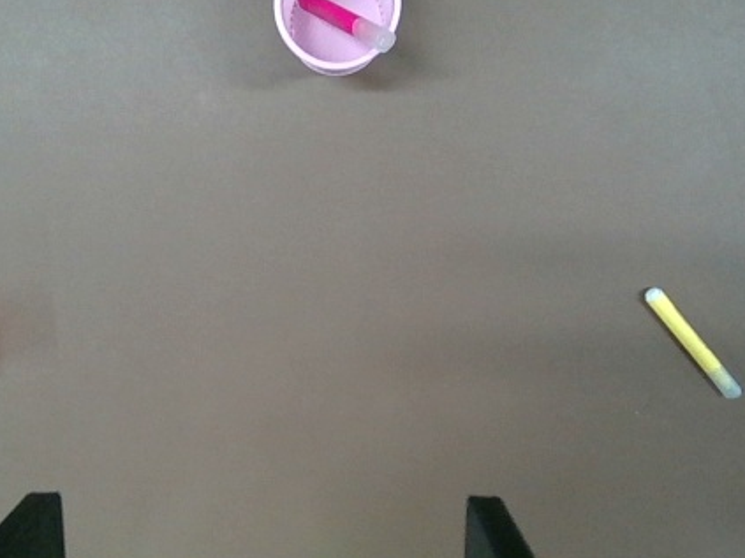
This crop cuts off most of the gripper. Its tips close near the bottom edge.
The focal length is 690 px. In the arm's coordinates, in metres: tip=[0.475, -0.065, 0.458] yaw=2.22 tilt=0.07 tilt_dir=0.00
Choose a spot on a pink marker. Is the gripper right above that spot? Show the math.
Pink marker: at (370, 34)
Where the gripper would land: (319, 274)
Error right in the picture ≈ 0.043 m
Error up in the picture ≈ 0.186 m
Picture right, in the arm's axes = (cos(yaw), sin(yaw)) = (cos(2.22), sin(2.22)) = (-0.605, 0.797)
Picture up, in the arm's axes = (-sin(yaw), cos(yaw)) = (-0.797, -0.605)
Move = error right × picture right + error up × picture up = 0.043 × (-0.605, 0.797) + 0.186 × (-0.797, -0.605) = (-0.174, -0.078) m
Target = tip + move = (0.475, -0.065) + (-0.174, -0.078) = (0.301, -0.143) m
Distance to move = √((-0.174)² + (-0.078)²) = 0.191 m
Lined up (within 0.02 m)? 0.191 ≥ 0.02, so no
